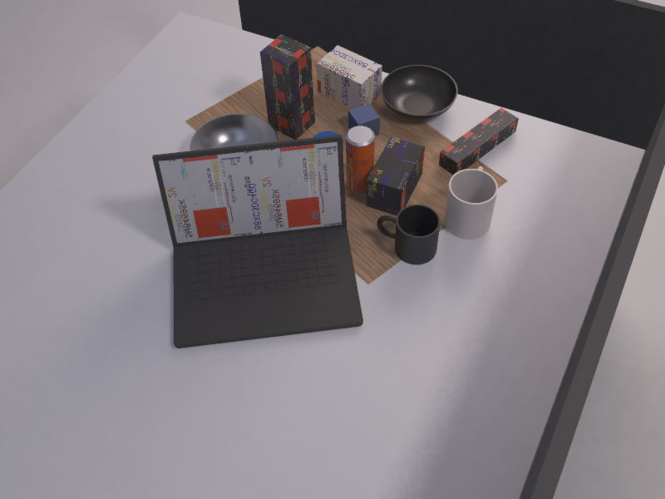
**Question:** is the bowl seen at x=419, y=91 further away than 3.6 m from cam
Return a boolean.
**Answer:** false

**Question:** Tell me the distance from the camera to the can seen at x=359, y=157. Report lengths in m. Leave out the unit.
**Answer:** 1.5

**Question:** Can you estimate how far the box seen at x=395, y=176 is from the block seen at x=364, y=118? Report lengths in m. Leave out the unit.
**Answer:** 0.2

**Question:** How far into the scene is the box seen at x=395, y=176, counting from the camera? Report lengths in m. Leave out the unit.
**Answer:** 1.5

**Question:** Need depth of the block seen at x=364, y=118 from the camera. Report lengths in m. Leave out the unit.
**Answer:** 1.6

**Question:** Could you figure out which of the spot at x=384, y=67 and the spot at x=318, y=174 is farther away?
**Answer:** spot at x=384, y=67

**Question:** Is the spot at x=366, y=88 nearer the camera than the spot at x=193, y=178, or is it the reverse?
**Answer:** spot at x=193, y=178

